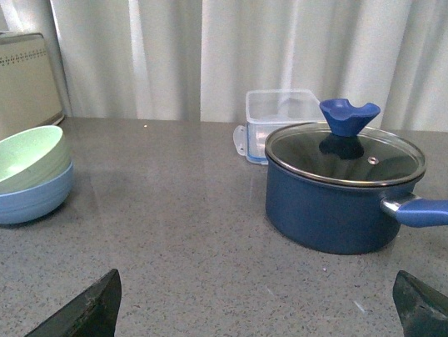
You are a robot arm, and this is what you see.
The remaining forward travel before the fingers are even with the handle near (345, 118) is 24.9 centimetres.
To be in line with the handle near (345, 118), the fingertips should slide 11.2 centimetres to the right.
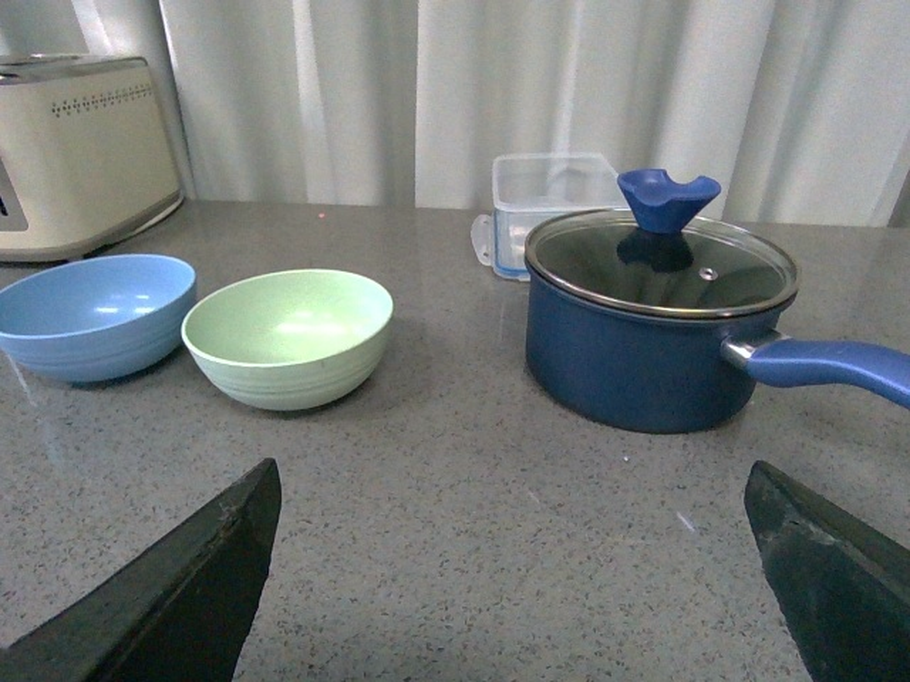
The remaining forward travel before the fingers are even with the blue bowl near (64, 316) is 30.2 centimetres.
To be in line with the handle near (782, 361), the fingertips should slide 15.2 centimetres to the right.
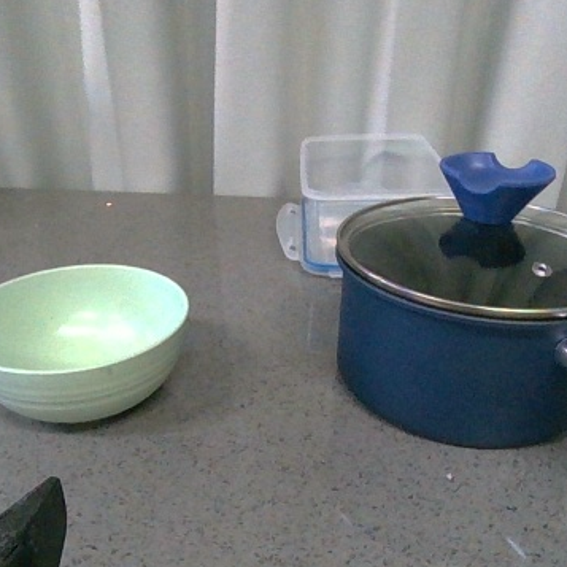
The remaining forward travel before the fingers are even with the green bowl near (67, 345) is 28.8 centimetres.
To be in line with the handle near (491, 191), the fingertips should slide 10.9 centimetres to the right.
